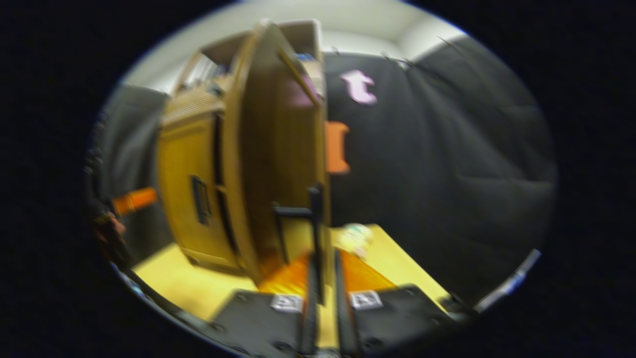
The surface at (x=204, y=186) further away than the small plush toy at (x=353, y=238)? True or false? false
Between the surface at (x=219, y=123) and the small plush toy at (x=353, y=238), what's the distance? about 70.4 cm
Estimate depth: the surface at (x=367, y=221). about 94.6 cm
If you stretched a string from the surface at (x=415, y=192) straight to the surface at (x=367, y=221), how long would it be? about 38.1 cm
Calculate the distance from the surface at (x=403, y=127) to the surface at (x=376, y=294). about 103.7 cm
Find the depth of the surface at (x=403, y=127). about 83.9 cm
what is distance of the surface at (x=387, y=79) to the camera about 79.3 cm
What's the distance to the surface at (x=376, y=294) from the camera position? about 6.1 cm
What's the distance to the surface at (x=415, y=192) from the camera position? about 88.9 cm
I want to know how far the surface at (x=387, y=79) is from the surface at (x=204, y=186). about 121.4 cm
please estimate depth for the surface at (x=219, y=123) about 35.6 cm
